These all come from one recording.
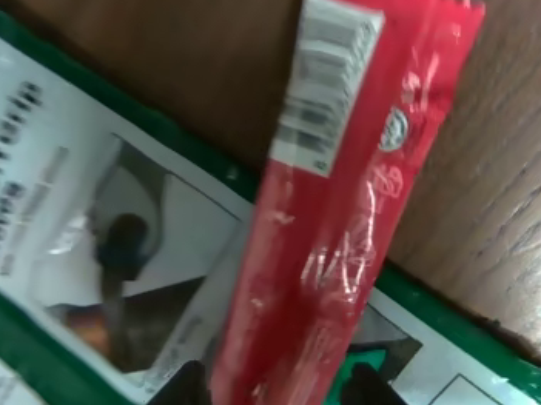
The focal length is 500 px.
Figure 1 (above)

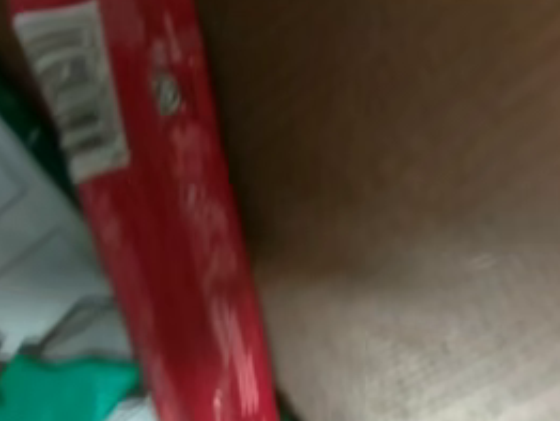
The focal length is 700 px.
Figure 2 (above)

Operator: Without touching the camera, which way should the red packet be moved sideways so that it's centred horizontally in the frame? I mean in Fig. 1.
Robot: Left.
